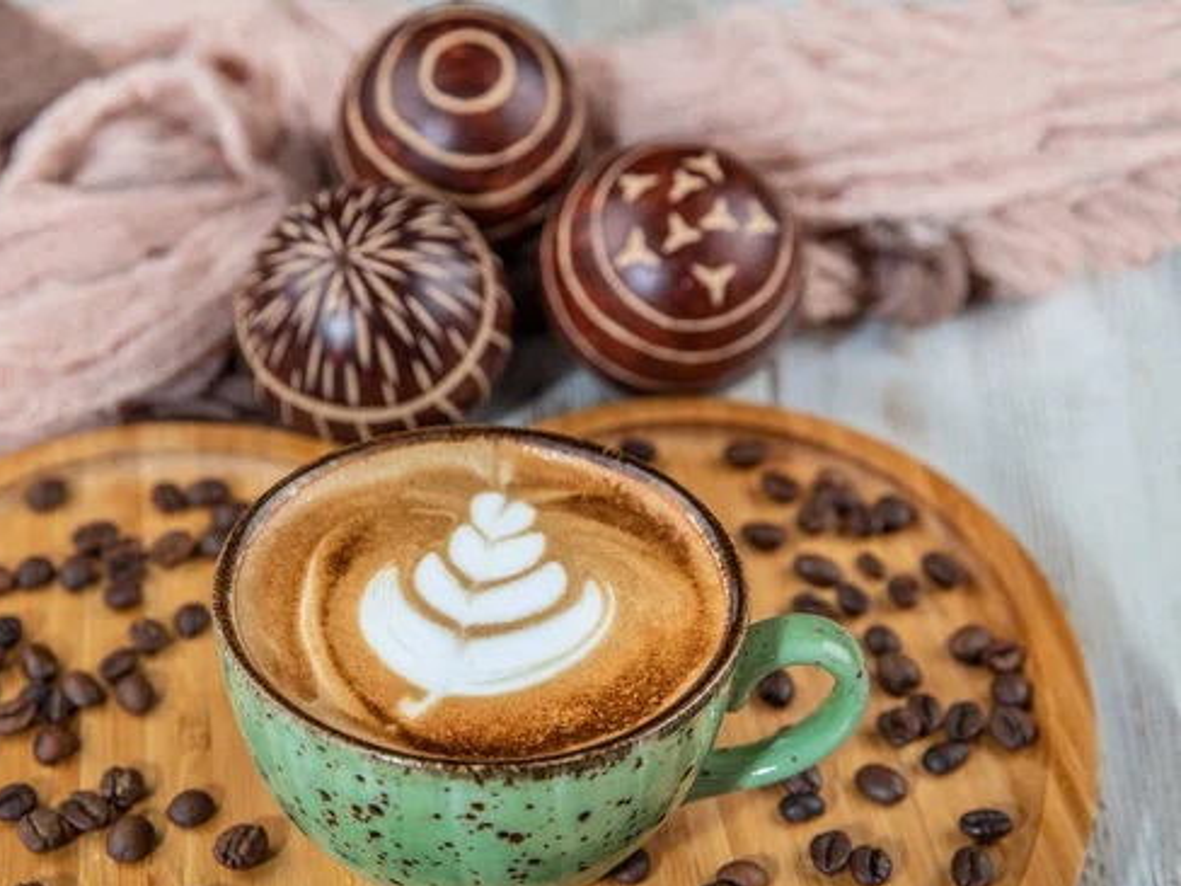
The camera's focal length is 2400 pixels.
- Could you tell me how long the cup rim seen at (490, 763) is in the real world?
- 10.1 cm
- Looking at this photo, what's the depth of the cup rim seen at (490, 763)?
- 43.6 cm
